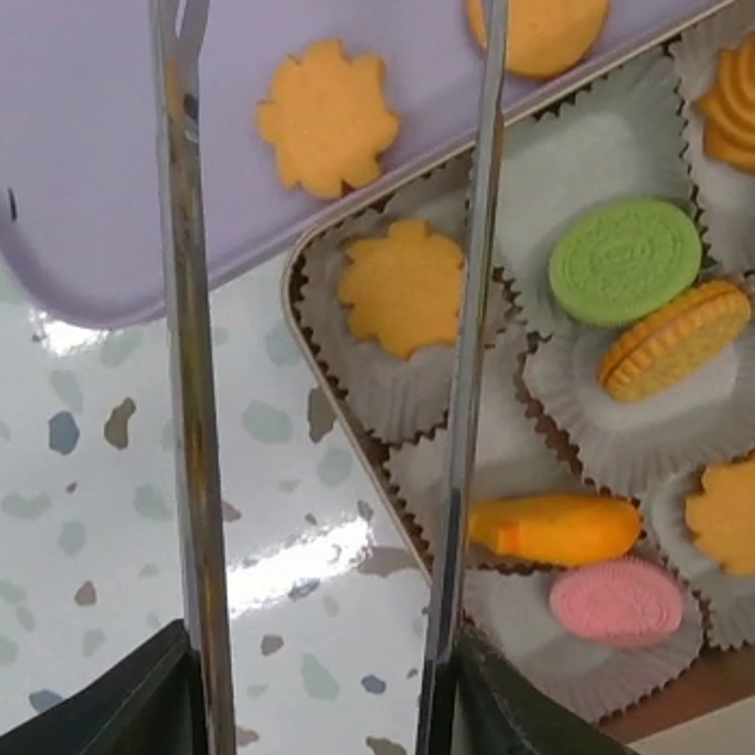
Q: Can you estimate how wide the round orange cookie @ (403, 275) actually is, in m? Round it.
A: around 0.04 m
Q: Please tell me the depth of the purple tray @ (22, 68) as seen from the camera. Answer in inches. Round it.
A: around 11 in
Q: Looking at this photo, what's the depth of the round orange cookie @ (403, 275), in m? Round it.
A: around 0.26 m
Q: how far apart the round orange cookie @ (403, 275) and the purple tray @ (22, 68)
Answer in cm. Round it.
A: around 14 cm
